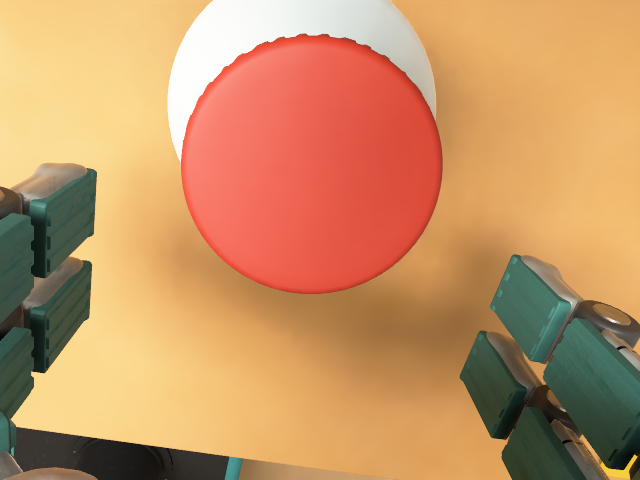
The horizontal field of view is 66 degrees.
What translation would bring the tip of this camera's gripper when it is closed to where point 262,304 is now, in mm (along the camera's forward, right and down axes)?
(64, -19, 15)

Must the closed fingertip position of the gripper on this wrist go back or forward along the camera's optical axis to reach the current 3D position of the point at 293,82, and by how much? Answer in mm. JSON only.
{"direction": "back", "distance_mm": 101}

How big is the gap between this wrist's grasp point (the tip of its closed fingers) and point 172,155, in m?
0.08

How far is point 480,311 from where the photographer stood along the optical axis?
0.22 meters

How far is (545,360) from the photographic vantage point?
13.0 cm

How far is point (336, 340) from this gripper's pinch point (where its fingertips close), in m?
0.08

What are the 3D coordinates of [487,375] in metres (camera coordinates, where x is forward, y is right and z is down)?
(0.148, 0.051, 0.041)

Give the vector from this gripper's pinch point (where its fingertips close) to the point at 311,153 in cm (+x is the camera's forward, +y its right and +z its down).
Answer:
(-9.8, 0.5, -2.2)

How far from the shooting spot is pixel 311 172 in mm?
51

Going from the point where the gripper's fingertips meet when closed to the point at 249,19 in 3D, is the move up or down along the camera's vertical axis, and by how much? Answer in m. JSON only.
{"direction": "up", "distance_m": 0.050}

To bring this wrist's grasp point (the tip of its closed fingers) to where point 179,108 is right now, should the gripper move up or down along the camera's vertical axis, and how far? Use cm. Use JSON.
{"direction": "up", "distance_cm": 3.8}

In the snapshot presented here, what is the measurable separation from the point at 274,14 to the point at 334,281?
48 mm

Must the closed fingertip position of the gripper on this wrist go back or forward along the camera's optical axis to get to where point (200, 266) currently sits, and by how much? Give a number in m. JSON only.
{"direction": "forward", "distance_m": 0.056}

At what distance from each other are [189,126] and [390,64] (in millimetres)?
21

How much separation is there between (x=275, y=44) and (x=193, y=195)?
1.7cm

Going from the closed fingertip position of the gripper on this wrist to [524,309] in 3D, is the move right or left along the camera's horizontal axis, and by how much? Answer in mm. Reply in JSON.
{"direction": "right", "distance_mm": 63}

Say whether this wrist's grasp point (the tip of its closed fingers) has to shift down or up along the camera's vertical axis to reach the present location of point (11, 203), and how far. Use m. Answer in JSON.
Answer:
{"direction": "up", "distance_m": 0.021}

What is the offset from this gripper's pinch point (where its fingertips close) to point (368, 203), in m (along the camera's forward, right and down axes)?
(-0.096, 0.011, -0.017)

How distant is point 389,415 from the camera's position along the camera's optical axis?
0.24m

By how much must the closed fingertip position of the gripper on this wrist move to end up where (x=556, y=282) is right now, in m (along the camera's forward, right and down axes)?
(-0.017, 0.070, -0.002)
